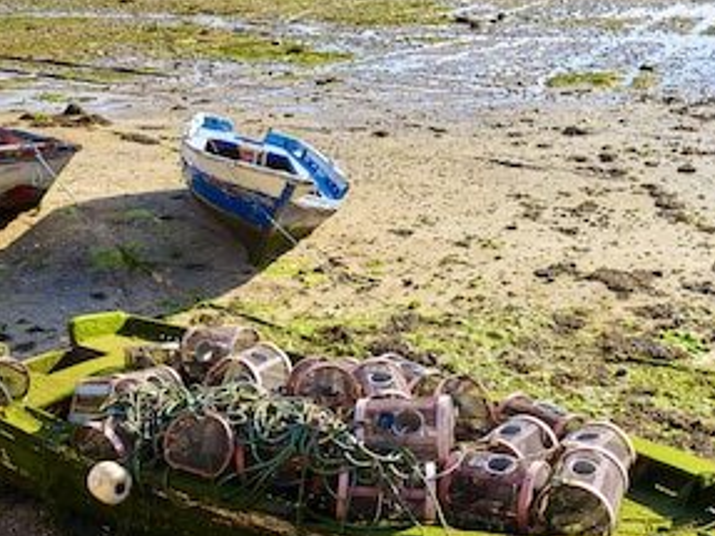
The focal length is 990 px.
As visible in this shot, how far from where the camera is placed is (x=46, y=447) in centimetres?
741

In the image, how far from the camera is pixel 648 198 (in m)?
15.1

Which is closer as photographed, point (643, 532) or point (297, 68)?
point (643, 532)

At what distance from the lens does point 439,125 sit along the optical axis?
19.4m

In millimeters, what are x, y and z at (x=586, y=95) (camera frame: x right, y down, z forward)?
(5152, -3862, 21943)

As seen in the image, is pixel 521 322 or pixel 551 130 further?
pixel 551 130

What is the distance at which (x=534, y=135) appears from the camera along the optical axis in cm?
1865

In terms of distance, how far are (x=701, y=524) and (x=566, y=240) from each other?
24.4 ft

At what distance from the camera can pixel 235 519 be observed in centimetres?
665

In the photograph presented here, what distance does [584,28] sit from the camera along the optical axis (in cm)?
3119

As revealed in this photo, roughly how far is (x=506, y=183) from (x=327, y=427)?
9976mm

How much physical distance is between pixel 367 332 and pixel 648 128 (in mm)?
10437

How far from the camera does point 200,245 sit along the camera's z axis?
13695 millimetres

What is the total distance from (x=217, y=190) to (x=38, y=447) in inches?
236

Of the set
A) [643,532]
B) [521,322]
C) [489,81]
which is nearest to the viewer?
[643,532]

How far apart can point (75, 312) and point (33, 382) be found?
328 cm

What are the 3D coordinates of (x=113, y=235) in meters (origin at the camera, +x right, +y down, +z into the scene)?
(-3.33, -0.45, 13.82)

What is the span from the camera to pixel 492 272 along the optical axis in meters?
12.5

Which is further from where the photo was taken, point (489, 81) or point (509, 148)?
point (489, 81)

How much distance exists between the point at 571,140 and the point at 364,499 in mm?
13153

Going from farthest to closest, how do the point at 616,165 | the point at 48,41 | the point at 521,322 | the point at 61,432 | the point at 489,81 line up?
the point at 48,41
the point at 489,81
the point at 616,165
the point at 521,322
the point at 61,432

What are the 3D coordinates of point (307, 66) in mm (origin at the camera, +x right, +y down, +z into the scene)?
(-1252, -5154, 25339)

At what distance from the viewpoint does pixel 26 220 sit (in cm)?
1434
